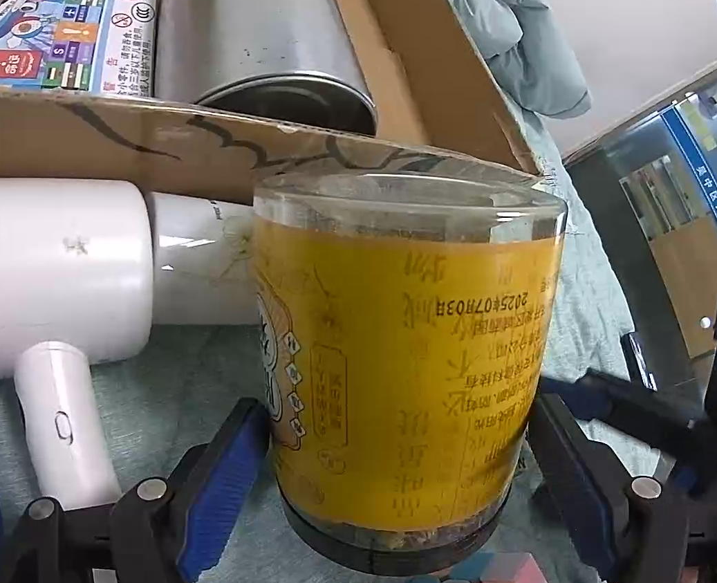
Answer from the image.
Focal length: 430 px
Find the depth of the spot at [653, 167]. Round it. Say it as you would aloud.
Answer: One hundred ninety-nine centimetres.
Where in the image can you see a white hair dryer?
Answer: [52, 285]
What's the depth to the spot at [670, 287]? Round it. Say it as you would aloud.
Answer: One hundred ninety-seven centimetres.
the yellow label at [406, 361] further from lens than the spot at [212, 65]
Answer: No.
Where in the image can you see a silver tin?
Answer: [253, 8]
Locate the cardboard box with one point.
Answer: [52, 140]
